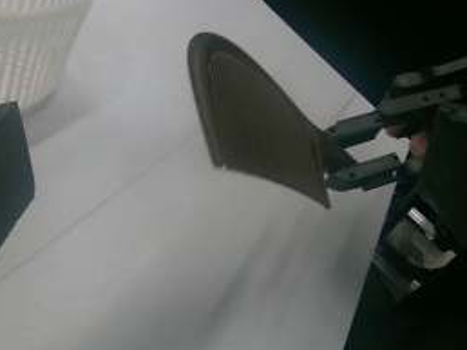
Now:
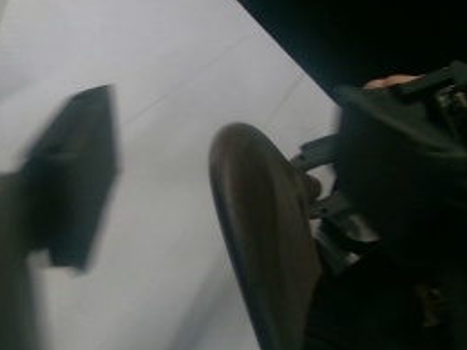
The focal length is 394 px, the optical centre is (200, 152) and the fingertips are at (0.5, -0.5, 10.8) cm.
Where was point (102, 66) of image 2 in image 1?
[157, 90]
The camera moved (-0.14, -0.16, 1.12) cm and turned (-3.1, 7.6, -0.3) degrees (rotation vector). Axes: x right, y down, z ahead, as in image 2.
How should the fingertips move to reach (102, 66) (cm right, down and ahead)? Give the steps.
In image 1: (157, 90)
Lens distortion: small
Without the rotation = (157, 90) rotated by (3.1, -7.6, 0.3) degrees = (103, 66)
Parallax in x = 103 - 102 = 1 px, too small to triangulate
Depth ≈ 33.3 cm
Right of the camera = (x - centre x) × depth / focal length = (102 - 200) × 33.3 / 394 = -8.3 cm
Down from the camera = (y - centre y) × depth / focal length = (66 - 152) × 33.3 / 394 = -7.3 cm
From the fingertips = (right, down, depth) - fingertips = (-8.3, -7.3, 33.3) - (0.5, -0.5, 10.8) = (-8.8, -6.8, 22.5) cm
Between the fingers? no
